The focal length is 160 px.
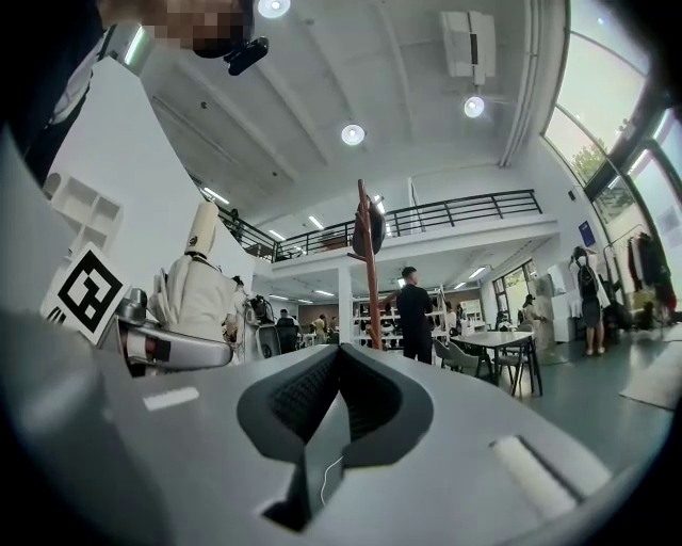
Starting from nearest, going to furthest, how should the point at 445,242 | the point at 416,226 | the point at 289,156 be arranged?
1. the point at 445,242
2. the point at 416,226
3. the point at 289,156

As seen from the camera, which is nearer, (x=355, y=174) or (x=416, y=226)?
(x=416, y=226)

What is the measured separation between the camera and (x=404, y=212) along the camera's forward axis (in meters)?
3.674

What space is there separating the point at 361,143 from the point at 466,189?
3250 millimetres

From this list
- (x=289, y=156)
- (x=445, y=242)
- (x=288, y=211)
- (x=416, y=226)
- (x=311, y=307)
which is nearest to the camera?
(x=445, y=242)

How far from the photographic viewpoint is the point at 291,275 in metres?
4.290

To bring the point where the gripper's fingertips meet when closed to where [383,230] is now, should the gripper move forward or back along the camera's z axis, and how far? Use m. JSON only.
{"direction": "forward", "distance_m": 0.511}

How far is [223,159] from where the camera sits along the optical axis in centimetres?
375.2

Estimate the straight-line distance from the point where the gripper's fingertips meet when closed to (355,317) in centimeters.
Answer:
357.1

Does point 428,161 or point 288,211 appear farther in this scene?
point 288,211

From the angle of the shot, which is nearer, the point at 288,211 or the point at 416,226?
the point at 416,226

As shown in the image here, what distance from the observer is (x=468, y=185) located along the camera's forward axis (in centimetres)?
365.2

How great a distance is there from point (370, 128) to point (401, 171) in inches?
58.19

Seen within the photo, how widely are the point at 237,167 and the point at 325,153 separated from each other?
2.897 meters

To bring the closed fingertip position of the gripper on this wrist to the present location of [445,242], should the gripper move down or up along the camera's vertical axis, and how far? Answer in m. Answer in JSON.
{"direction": "up", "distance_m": 0.570}

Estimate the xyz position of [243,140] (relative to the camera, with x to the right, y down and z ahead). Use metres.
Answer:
(-2.718, -3.545, 3.349)

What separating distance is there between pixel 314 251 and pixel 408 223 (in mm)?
2512

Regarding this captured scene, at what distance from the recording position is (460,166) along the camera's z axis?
350.1 cm

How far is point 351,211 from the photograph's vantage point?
5.249 m

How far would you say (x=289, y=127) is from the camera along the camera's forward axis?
3.212 metres

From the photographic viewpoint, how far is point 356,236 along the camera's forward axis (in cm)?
64.9

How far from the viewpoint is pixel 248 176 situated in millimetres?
4474

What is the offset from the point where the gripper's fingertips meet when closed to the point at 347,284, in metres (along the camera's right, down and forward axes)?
(0.142, 0.296, 3.415)

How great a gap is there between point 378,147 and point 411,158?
0.950 metres

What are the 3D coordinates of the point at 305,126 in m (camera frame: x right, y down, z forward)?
(-0.903, -3.516, 3.183)

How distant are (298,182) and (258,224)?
240.6 centimetres

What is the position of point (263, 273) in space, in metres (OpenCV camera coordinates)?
(-2.258, 0.151, 4.400)
